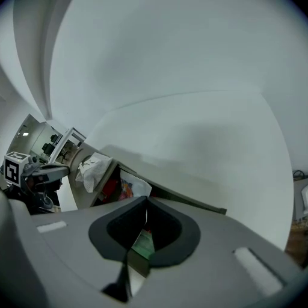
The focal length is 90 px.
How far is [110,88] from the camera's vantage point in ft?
1.233

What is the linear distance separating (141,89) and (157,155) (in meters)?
0.314

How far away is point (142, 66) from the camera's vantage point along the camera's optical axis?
242 mm

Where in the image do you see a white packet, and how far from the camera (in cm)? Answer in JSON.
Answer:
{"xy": [92, 170], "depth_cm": 12.0}

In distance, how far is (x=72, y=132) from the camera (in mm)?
1465

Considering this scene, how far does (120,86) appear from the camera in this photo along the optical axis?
351 mm

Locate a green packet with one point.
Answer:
(143, 243)

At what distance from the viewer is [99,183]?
12.6 centimetres

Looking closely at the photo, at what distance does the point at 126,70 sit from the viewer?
0.269 m

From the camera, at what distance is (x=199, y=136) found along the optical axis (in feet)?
0.590

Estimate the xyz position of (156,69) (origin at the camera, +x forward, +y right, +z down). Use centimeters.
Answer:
(24.1, 1.1, -28.7)

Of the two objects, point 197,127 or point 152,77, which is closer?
point 197,127

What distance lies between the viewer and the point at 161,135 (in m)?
0.226

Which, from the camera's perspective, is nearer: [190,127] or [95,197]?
[95,197]

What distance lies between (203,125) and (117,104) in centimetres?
48.3

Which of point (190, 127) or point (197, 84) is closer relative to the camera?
point (190, 127)

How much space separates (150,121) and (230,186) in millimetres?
258

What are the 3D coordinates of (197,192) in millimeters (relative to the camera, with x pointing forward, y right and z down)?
(135, 71, 63)

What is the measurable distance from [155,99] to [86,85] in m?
0.459
